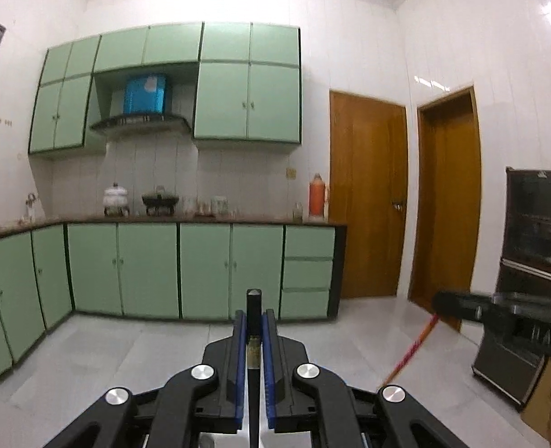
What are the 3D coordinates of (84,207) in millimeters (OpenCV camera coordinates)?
(-1772, -187, 2140)

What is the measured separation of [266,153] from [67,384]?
225.9cm

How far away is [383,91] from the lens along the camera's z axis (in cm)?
251.2

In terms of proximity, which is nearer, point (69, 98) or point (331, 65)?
point (69, 98)

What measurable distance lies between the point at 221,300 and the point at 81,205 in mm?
1628

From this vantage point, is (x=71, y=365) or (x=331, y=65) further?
(x=331, y=65)

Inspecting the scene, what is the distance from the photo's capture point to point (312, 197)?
2105mm

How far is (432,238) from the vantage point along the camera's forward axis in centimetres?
254.9

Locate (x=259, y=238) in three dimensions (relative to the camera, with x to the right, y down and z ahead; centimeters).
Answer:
(-11.1, 10.2, 189.6)

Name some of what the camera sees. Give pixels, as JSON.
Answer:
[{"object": "dark cabinet", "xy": [533, 255]}, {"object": "black chopstick", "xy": [254, 412]}]

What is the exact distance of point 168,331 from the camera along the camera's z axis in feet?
5.683

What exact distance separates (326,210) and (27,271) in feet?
7.930

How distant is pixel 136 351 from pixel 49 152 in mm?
1797

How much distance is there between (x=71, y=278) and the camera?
1.696m

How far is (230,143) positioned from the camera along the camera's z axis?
2.047 metres

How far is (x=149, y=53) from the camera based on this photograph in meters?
1.713

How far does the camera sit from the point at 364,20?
94.31 inches

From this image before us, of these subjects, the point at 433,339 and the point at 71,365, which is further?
the point at 433,339
